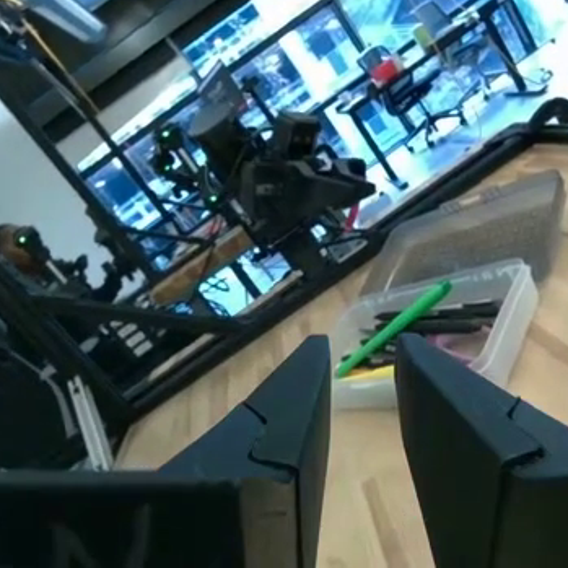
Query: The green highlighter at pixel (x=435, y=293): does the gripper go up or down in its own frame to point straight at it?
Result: down
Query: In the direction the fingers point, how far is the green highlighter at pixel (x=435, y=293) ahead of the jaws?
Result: roughly 34.9 centimeters
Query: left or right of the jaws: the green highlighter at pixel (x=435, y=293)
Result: right
